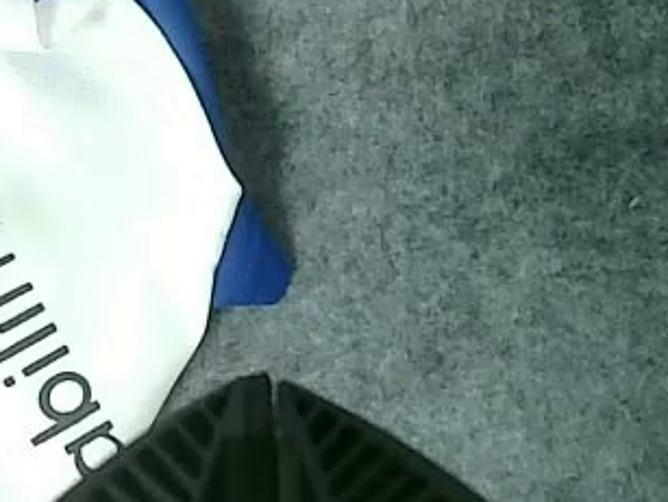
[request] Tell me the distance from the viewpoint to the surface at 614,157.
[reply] 10.2 inches
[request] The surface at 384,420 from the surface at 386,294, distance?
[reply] 1.3 inches
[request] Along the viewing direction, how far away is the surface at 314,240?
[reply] 10.5 inches
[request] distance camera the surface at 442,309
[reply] 10.3 inches
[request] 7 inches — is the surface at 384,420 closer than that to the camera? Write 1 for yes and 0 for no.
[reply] 0
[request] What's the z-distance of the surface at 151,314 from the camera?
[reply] 9.5 inches
